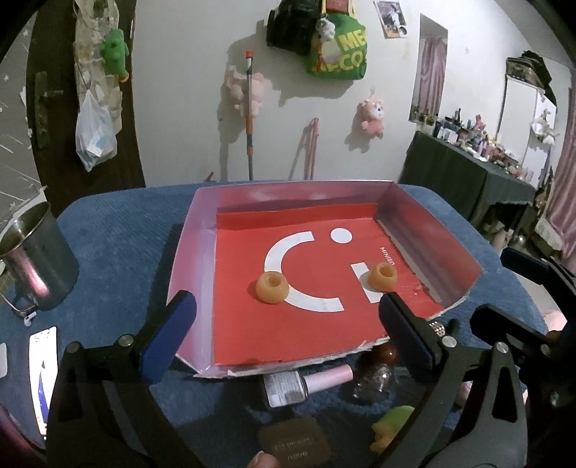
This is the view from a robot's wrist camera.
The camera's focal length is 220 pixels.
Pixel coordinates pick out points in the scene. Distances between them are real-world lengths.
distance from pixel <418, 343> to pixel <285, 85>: 1.275 metres
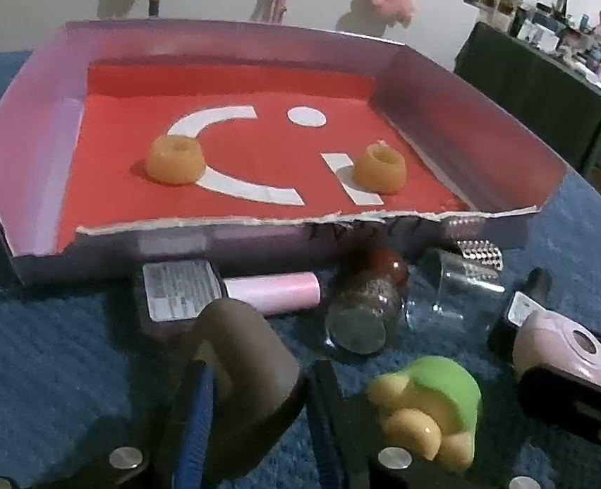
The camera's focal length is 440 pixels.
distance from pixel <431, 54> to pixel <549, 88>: 0.493 metres
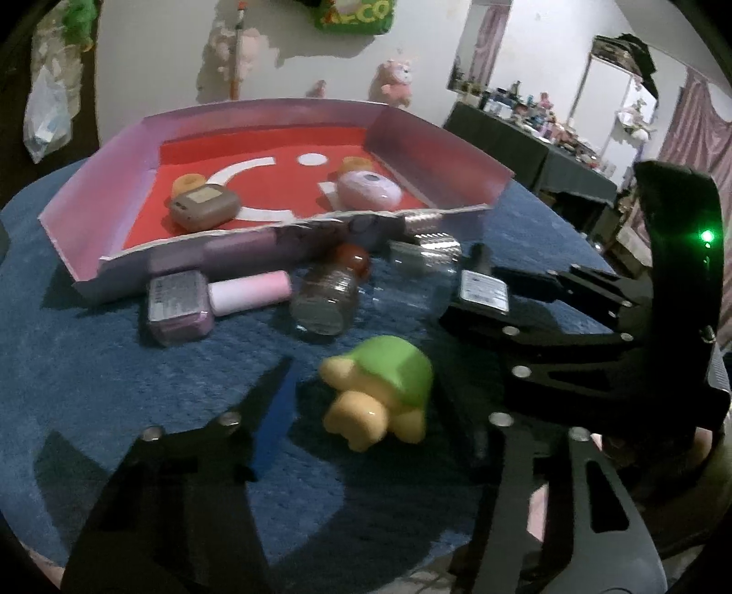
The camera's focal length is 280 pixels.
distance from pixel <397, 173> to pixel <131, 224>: 0.276 metres
